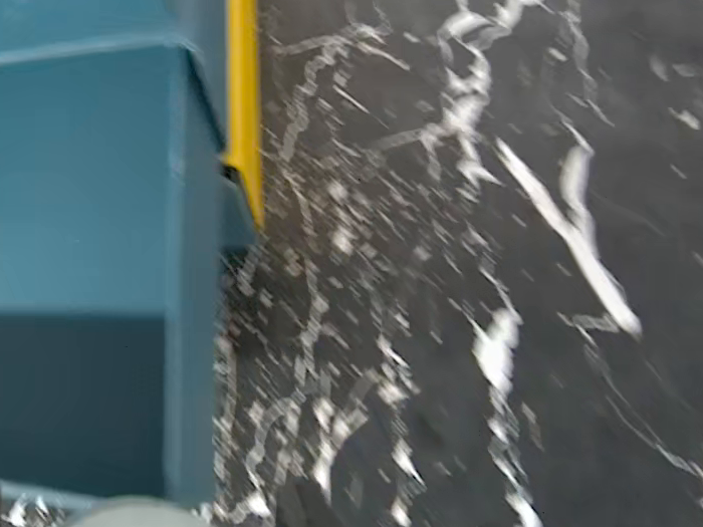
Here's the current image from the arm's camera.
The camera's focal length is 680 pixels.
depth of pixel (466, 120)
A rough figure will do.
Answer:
Pixel (466, 120) sits about 33 centimeters away.
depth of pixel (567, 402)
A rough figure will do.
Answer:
Pixel (567, 402) sits about 29 centimeters away.
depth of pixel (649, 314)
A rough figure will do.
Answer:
Pixel (649, 314) sits about 30 centimeters away.
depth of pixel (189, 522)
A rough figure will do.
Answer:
Pixel (189, 522) sits about 8 centimeters away.
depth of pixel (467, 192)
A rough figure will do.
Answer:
Pixel (467, 192) sits about 32 centimeters away.
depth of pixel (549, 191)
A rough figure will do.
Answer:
Pixel (549, 191) sits about 32 centimeters away.
